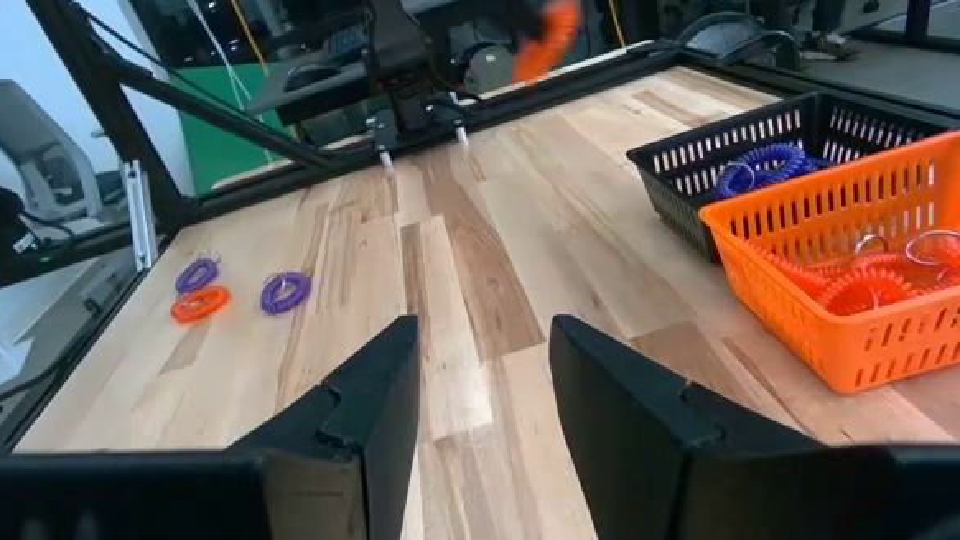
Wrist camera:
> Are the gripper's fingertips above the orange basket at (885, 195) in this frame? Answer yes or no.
no
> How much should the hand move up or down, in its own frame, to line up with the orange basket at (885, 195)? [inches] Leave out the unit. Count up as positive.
-0.9
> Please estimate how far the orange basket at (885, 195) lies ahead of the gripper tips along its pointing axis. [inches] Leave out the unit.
7.9
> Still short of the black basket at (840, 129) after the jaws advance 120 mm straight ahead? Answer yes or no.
yes
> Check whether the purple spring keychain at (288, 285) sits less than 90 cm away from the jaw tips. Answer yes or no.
yes
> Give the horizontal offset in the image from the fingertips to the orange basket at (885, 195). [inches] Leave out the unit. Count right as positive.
+9.6
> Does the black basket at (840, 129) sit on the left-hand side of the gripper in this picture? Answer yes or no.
no
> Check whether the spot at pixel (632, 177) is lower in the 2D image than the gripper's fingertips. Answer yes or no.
no
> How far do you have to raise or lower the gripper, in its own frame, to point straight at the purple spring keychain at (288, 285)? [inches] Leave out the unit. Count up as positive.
-6.0
